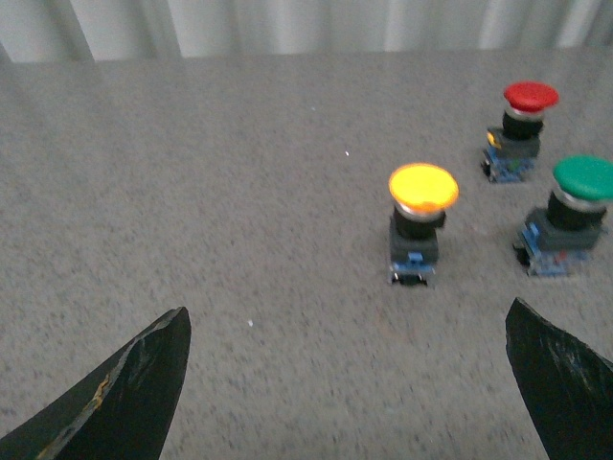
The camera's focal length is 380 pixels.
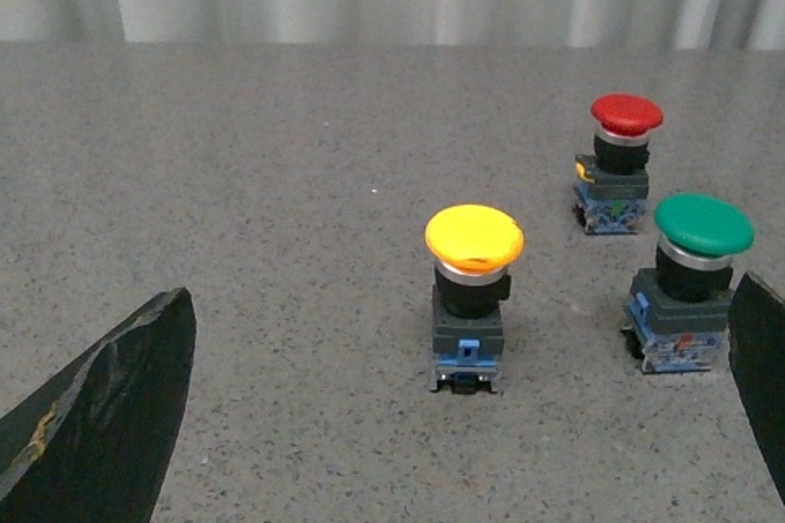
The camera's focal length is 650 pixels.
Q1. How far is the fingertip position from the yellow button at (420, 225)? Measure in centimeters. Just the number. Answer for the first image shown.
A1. 13.8

